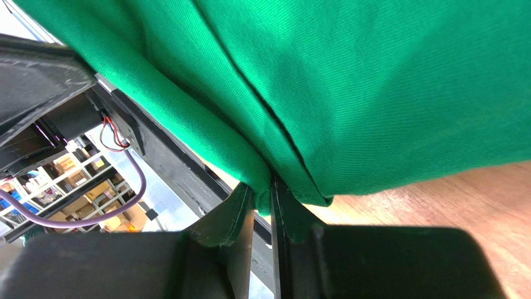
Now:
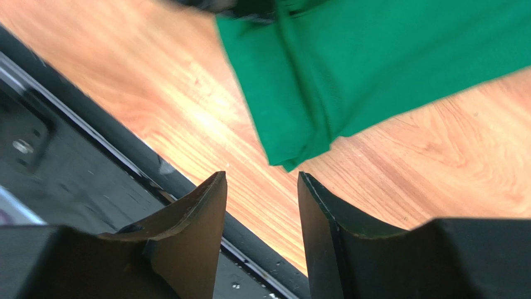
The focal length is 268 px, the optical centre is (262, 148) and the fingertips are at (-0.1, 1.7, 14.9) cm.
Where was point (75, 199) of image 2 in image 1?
[171, 177]
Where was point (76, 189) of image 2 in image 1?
[168, 170]
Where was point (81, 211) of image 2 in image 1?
[177, 185]
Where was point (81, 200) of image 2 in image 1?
[174, 178]
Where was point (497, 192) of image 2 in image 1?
out of view
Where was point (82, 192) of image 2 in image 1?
[172, 172]
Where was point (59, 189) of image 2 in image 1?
[160, 168]
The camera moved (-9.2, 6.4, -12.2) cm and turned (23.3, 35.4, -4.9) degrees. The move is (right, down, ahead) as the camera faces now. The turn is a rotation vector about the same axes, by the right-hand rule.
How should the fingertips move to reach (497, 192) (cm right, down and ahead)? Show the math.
Same point in image 1: out of view, so can't triangulate
Estimated depth ≈ 20.8 cm
Right of the camera ≈ 18.5 cm
Down from the camera ≈ 3.4 cm
From the fingertips = (right, down, depth) − fingertips = (18.5, 3.4, 20.8) − (-0.1, 1.7, 14.9) = (18.6, 1.7, 5.9) cm
Between the fingers? no
